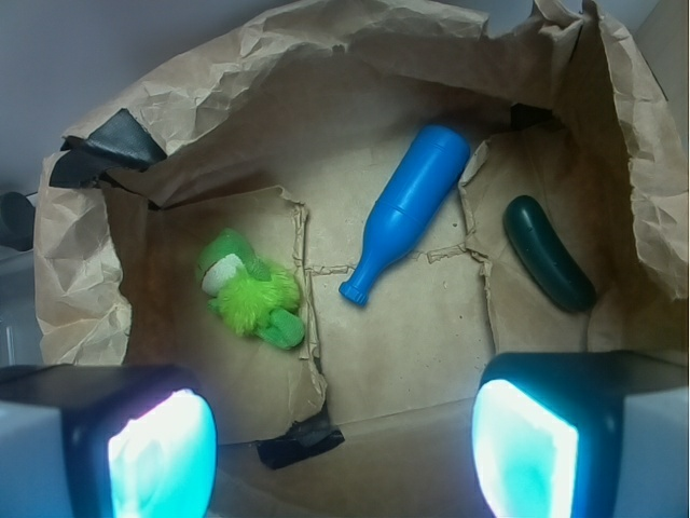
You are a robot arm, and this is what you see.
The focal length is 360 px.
Q: 5 cm wide hole, the blue bottle at (408, 207) pass or not
A: Yep
Q: longest dimension the blue bottle at (408, 207)
Round it.
A: 11 cm
Q: Say how far the blue bottle at (408, 207) is from the green plush toy at (249, 289). Round it.
A: 10 cm
